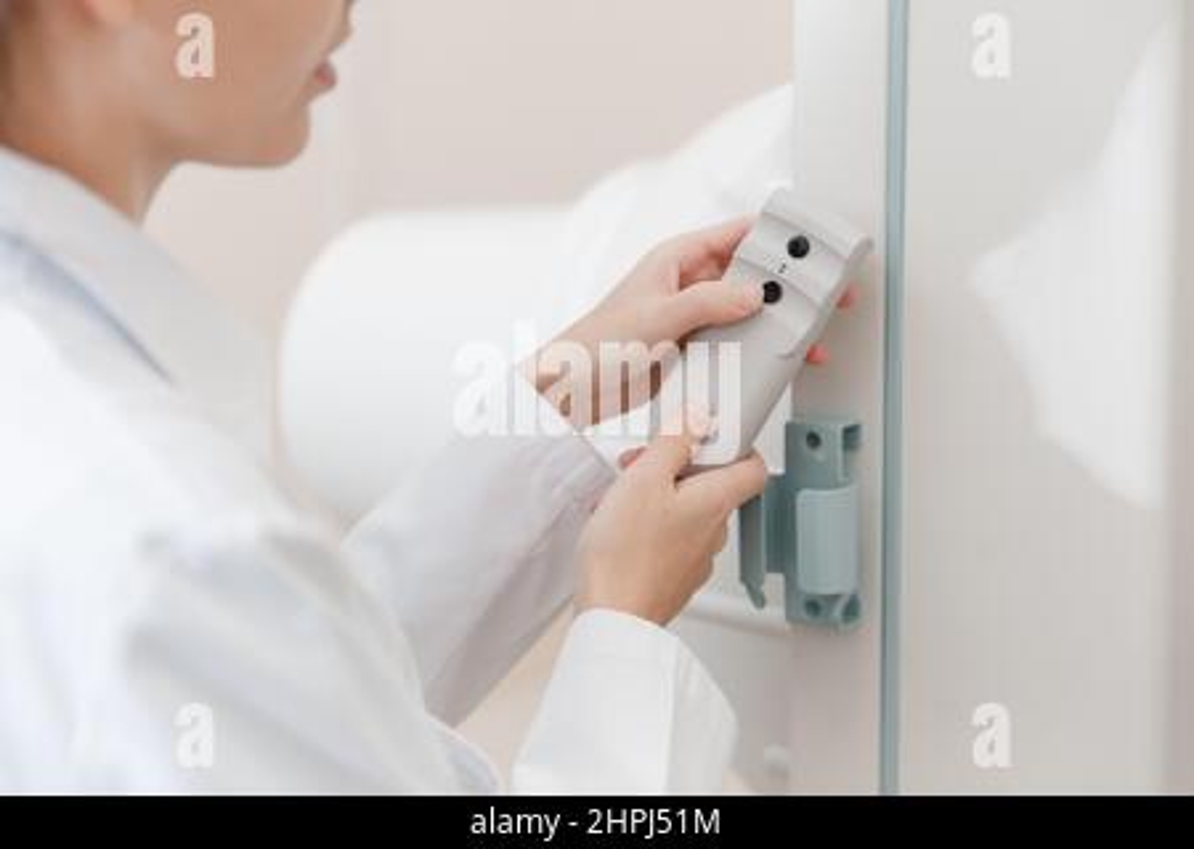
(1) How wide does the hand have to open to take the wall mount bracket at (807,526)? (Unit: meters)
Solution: Approximately 0.08 metres.
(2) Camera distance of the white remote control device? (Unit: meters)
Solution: Approximately 1.56 metres.
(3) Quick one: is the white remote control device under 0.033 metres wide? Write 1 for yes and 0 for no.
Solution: 0
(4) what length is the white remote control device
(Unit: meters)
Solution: Approximately 0.18 metres.
